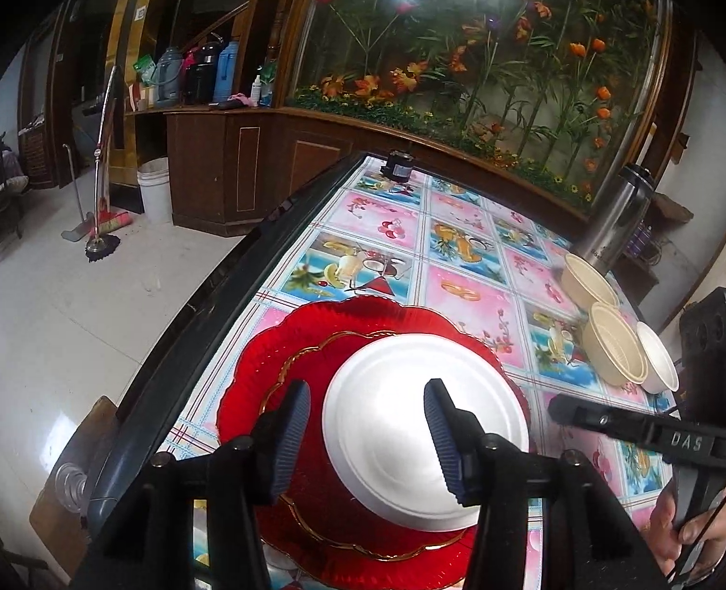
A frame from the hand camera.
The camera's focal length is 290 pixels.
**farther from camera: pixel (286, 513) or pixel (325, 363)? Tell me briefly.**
My answer is pixel (325, 363).

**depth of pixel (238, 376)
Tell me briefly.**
Looks like 6.0 inches.

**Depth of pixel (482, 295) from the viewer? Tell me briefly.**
About 13.7 inches from the camera.

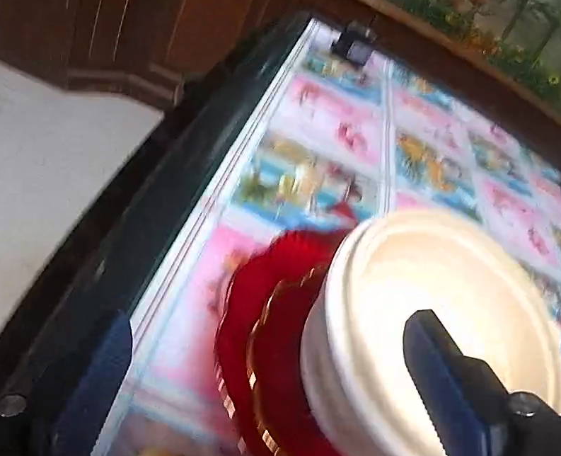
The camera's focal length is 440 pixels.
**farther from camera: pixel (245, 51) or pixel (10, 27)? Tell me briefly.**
My answer is pixel (10, 27).

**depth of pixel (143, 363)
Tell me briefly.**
Looks like 8.4 inches.

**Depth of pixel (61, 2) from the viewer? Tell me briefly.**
About 47.9 inches from the camera.

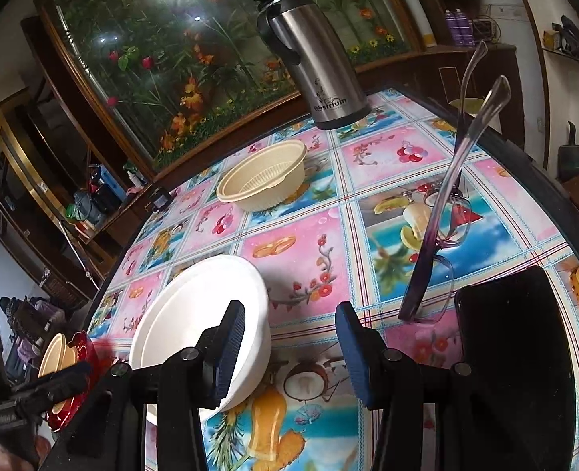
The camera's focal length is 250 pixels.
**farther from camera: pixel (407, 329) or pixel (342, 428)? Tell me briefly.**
My answer is pixel (407, 329).

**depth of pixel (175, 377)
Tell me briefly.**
Looks like 2.4 inches.

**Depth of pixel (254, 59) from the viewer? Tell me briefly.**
About 41.6 inches from the camera.

